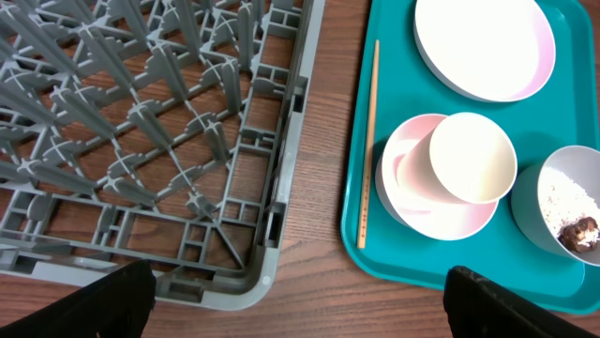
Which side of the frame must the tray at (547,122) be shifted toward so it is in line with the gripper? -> left
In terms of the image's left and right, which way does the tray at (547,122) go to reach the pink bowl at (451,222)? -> left
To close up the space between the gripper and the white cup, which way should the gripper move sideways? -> right
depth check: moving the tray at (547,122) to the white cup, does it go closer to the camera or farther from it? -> closer
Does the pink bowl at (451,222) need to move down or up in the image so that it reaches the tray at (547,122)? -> up
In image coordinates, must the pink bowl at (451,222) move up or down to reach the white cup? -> up
